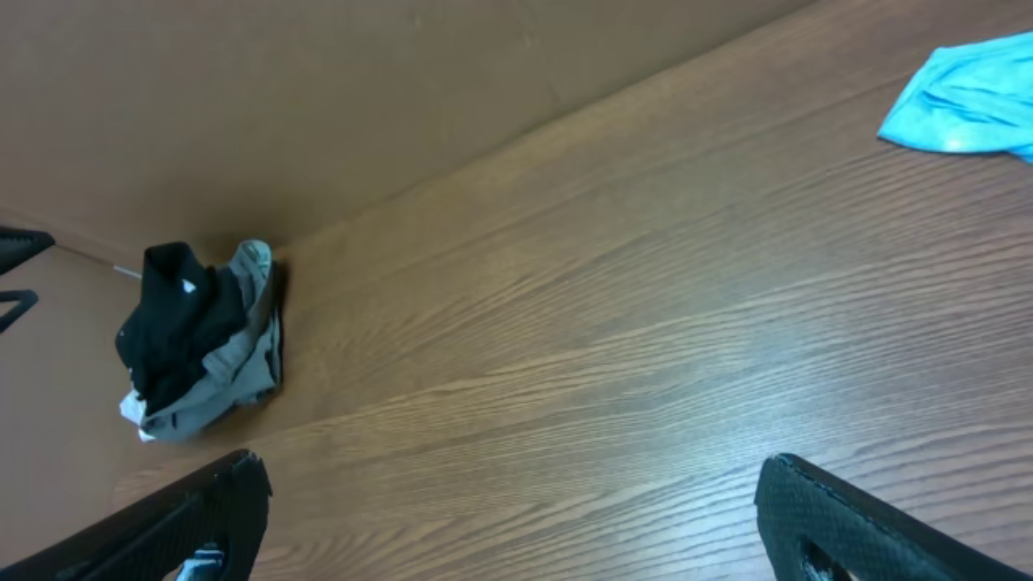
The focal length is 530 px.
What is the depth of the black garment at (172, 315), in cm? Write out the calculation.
Actual size ≈ 20.2 cm
Edges: (129, 367), (212, 268)
Apparent size = √((212 - 129)² + (367 - 268)²) = 129 px
Distance from the camera = focal length × actual size / apparent size = 530 × 20.2 / 129 = 83.0 cm
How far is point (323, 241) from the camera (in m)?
0.956
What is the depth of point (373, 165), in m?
0.851
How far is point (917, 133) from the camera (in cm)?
53.3
